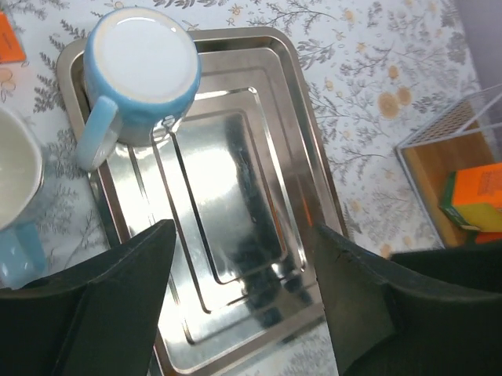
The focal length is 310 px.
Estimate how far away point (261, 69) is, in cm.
36.0
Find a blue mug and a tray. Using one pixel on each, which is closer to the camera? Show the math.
Blue mug: pixel (142, 63), depth ≈ 21.4 cm
Tray: pixel (241, 176), depth ≈ 33.8 cm
Comparison: 21.4 < 33.8
Closer: blue mug
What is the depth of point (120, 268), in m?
0.088
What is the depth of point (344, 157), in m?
0.403
